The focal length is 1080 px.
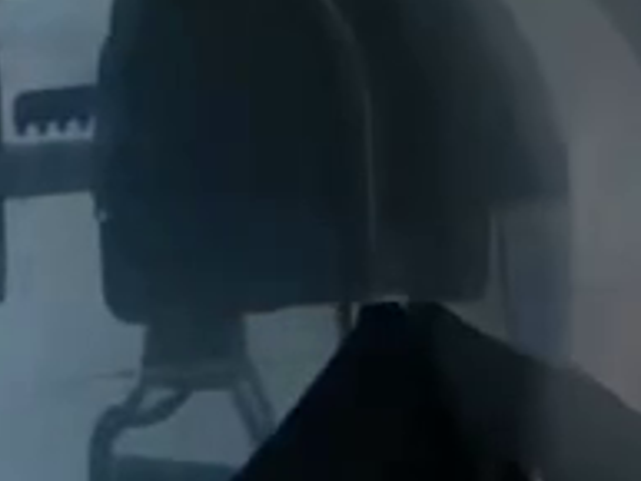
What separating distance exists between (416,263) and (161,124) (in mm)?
45

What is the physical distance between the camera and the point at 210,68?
0.16 meters

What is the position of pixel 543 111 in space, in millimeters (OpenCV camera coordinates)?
(35, -20, 166)

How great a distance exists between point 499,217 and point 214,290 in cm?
4.6

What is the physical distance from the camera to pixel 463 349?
0.10m

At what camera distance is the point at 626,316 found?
0.582ft

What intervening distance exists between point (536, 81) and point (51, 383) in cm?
8.9

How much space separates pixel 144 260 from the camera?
165 millimetres

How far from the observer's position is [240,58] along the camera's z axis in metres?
0.16

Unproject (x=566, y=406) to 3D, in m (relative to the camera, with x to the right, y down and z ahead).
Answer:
(0.019, 0.012, 0.081)

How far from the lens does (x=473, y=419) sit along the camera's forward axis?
0.10 meters

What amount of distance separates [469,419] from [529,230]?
3.05 inches

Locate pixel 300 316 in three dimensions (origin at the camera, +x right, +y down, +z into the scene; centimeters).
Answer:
(-0.3, 1.2, 17.0)

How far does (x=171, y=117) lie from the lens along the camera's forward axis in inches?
6.21

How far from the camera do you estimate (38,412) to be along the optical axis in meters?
0.17

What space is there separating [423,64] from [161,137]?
0.133ft

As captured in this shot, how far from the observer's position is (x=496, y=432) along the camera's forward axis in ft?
0.29
